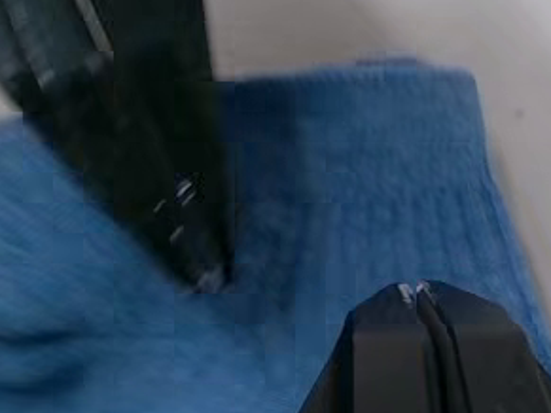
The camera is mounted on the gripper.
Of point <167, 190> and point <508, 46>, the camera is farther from point <508, 46>.
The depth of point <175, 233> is ten centimetres.
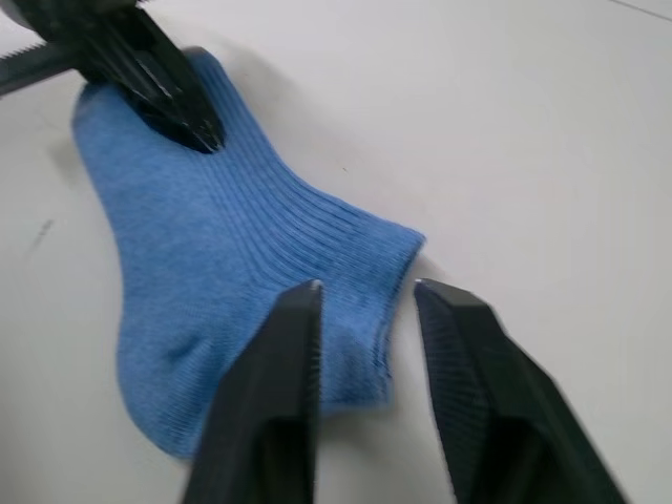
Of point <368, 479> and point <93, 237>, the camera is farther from point <93, 237>.
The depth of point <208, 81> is twenty centimetres.
